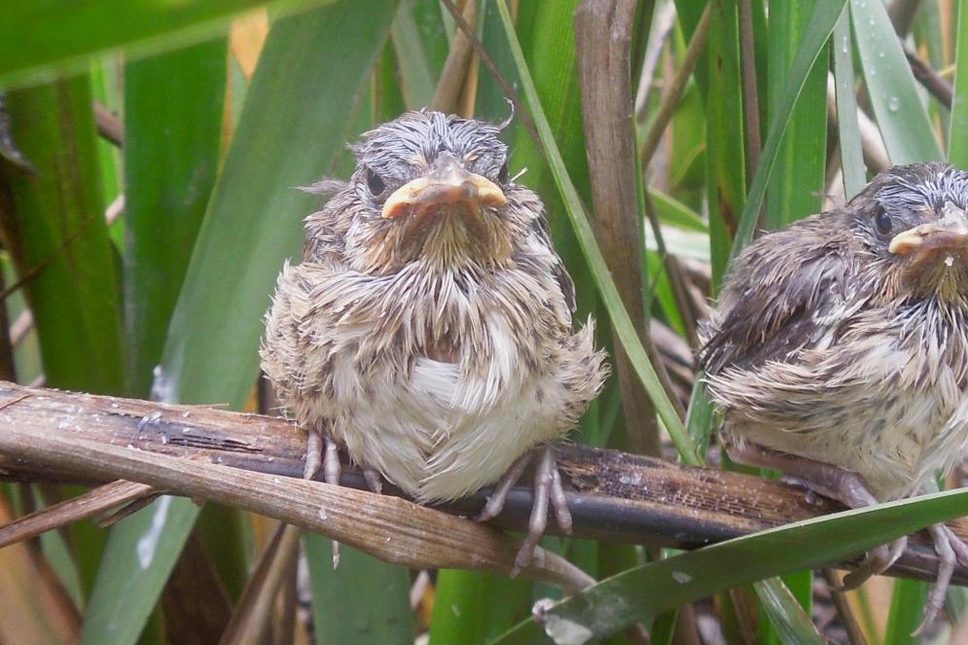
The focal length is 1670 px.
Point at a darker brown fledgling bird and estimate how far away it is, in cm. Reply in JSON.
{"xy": [869, 344], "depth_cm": 26.8}
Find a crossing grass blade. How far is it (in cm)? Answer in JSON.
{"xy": [688, 584], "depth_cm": 22.5}
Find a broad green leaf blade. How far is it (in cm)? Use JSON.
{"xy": [233, 300], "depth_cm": 24.5}
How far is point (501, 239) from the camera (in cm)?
24.9
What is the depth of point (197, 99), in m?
0.255
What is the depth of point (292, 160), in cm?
23.9
